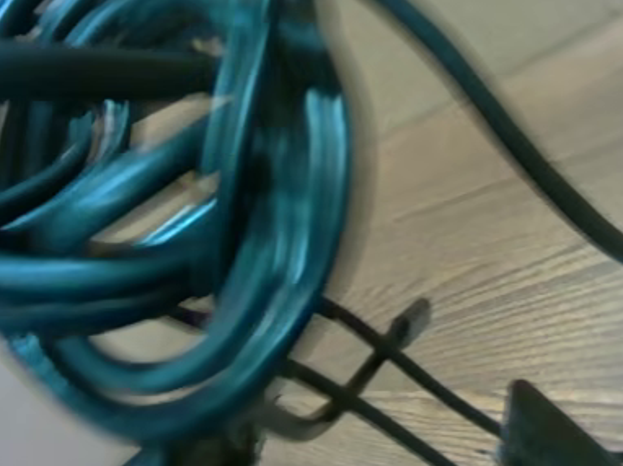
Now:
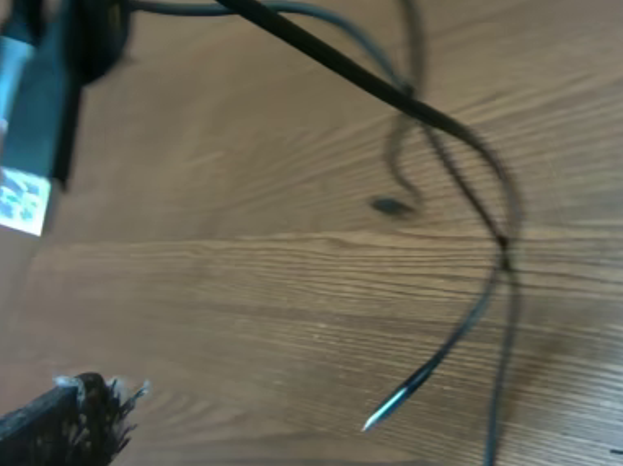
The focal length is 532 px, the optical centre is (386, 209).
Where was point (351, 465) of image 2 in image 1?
out of view
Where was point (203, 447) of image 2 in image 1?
out of view
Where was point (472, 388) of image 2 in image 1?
out of view
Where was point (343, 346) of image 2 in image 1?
out of view
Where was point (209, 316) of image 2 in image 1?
out of view
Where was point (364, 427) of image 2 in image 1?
out of view
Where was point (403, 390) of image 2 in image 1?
out of view
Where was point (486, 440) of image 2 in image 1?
out of view
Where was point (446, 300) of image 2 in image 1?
out of view
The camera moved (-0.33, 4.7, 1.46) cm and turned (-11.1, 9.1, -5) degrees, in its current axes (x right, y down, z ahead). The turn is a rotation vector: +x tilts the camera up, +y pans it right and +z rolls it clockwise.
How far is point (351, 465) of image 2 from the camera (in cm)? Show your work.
In image 1: out of view, so can't triangulate
Depth ≈ 36.8 cm
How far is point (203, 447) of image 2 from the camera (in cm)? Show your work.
In image 1: out of view, so can't triangulate
Depth ≈ 45.9 cm
